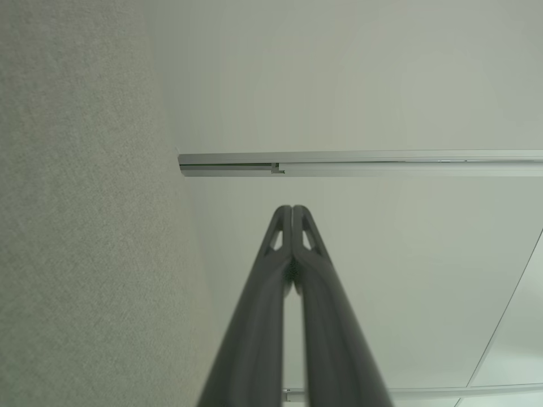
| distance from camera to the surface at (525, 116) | 24.2 in |
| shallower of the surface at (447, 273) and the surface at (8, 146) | the surface at (8, 146) |
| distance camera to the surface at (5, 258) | 6.3 in |
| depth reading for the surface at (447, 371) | 42.6 in |
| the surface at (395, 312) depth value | 38.8 in |
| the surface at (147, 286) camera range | 12.0 in |
